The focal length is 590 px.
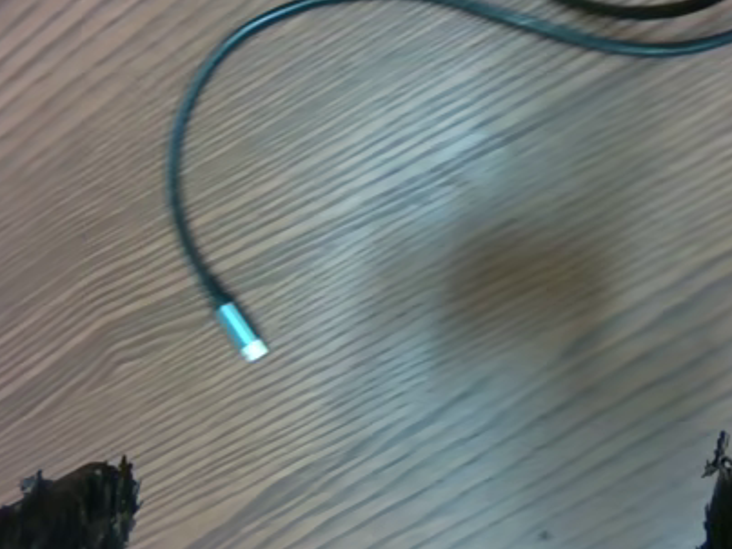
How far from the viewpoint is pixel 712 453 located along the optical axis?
230 millimetres

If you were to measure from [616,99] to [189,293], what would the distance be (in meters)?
0.20

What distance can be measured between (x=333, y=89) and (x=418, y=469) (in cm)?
16.9

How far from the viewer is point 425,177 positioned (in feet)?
0.81

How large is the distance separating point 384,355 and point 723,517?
0.588 feet

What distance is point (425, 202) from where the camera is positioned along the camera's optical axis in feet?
0.81

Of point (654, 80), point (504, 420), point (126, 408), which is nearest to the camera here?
point (654, 80)

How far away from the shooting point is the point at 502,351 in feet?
0.81

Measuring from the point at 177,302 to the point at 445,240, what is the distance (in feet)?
0.41

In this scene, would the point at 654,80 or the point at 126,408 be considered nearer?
the point at 654,80

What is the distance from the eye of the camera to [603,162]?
0.757ft

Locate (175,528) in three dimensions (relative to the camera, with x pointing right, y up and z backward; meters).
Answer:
(-0.090, -0.121, -0.288)

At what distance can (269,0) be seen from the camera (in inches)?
10.08

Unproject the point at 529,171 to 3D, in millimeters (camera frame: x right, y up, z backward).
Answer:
(68, 42, -238)

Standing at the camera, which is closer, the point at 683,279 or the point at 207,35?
the point at 683,279

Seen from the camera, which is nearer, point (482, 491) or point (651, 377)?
point (651, 377)

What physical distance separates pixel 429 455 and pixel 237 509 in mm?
96

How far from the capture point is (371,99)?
25.0 cm

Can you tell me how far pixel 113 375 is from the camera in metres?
0.29

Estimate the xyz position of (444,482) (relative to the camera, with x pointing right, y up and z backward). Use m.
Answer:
(0.035, -0.092, -0.257)

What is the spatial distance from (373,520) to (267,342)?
9.4cm

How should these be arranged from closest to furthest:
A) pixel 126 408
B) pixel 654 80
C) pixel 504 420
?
pixel 654 80, pixel 504 420, pixel 126 408

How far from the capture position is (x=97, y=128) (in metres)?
0.28
